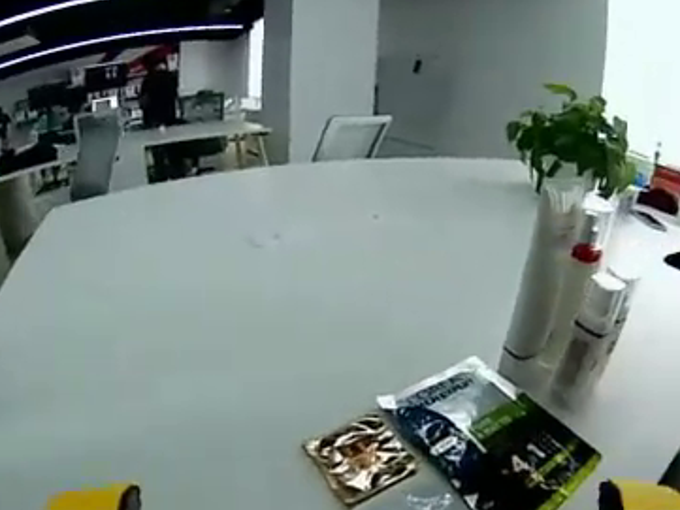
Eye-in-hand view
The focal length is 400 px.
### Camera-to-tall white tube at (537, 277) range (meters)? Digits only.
0.283

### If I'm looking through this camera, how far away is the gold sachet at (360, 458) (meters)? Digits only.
0.256

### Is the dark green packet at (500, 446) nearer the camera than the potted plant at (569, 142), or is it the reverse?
dark green packet

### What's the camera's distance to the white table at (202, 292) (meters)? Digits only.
0.479

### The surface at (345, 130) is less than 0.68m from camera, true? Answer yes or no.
No

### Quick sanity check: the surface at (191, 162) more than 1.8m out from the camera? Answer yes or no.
Yes

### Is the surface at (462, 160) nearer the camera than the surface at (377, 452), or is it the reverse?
surface at (377, 452)

